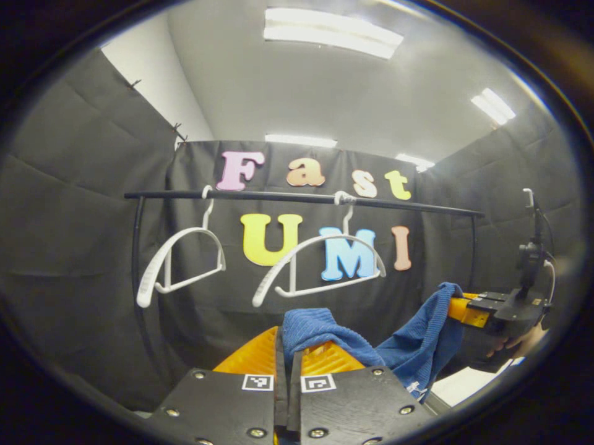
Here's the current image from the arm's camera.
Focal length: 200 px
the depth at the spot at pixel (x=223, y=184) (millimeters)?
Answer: It's about 1098 mm away.
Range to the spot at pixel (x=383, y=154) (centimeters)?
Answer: Approximately 304.6 cm.
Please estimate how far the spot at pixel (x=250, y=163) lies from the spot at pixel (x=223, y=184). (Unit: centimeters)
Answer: My estimate is 23.8 cm.
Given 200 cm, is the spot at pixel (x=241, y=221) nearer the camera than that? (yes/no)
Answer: yes
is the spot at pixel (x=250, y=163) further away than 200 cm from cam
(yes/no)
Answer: no
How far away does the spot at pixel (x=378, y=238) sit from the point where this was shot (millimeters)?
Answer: I'd say 1027 mm.
